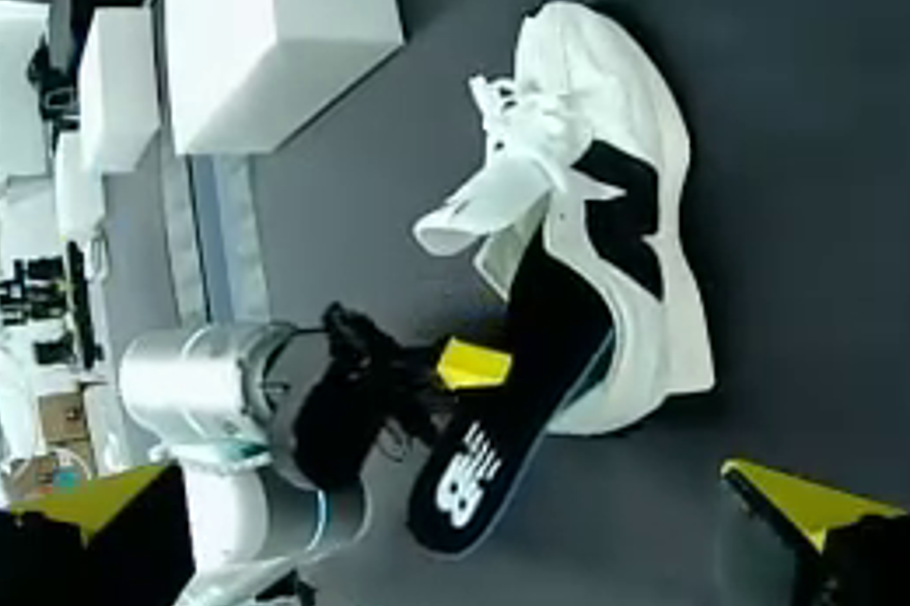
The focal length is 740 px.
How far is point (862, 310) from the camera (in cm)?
36.9
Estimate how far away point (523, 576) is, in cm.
63.3
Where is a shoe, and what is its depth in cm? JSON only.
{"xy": [586, 169], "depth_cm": 44.8}
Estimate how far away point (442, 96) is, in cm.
67.9
